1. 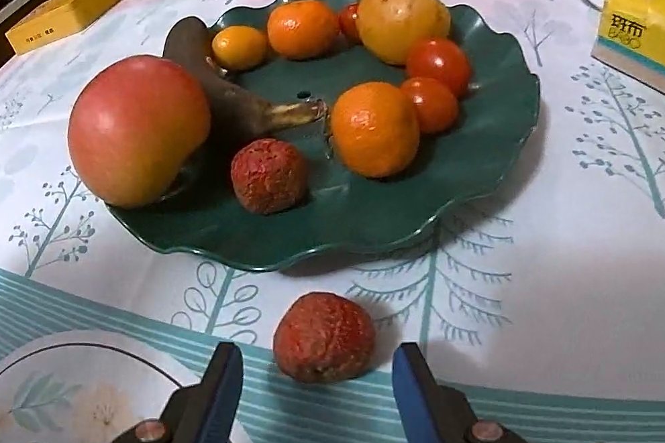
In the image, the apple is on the left.
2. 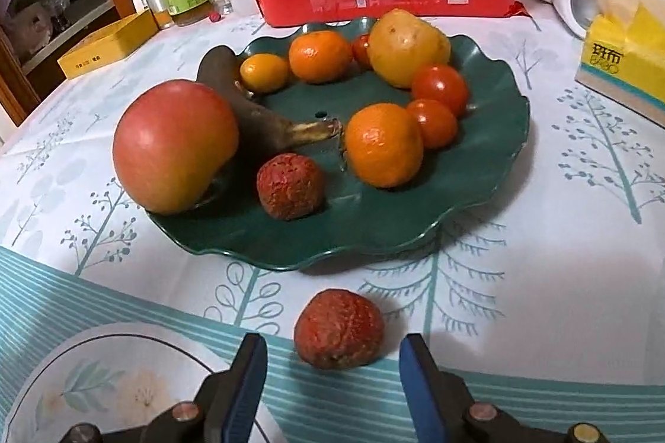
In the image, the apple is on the left.
